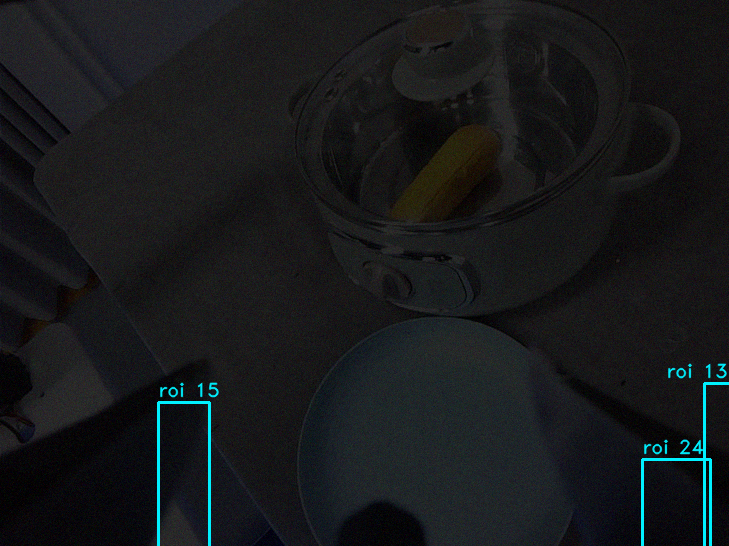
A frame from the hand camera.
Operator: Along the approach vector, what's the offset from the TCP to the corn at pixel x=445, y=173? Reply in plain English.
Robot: Around 11.5in forward.
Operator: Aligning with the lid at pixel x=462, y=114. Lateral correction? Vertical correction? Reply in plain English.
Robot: Correction is 3.3in right and 1.4in up.
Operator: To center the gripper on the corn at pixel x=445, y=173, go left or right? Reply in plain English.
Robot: Easy: right.
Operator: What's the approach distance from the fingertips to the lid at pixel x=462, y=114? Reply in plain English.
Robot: 14.9in ahead.
